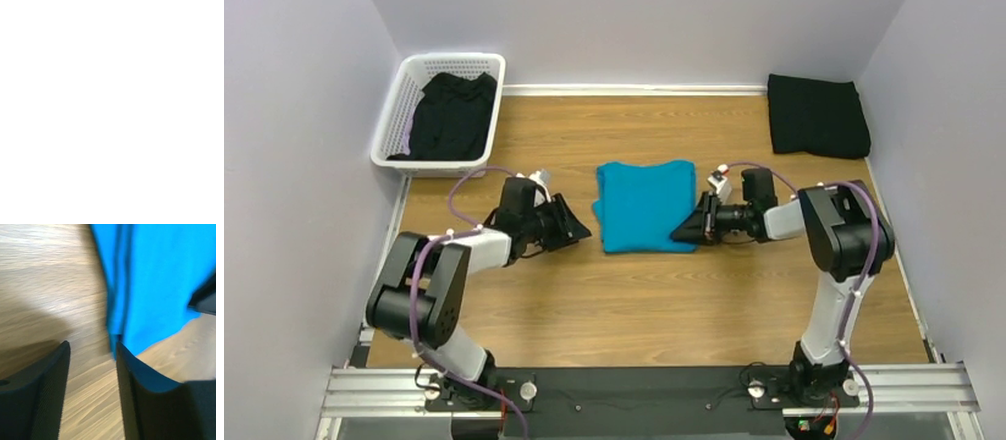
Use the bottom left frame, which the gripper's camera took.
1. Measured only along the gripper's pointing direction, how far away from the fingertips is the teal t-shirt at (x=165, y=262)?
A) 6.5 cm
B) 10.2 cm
B) 10.2 cm
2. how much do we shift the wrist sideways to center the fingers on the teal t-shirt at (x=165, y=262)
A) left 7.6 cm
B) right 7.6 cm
B) right 7.6 cm
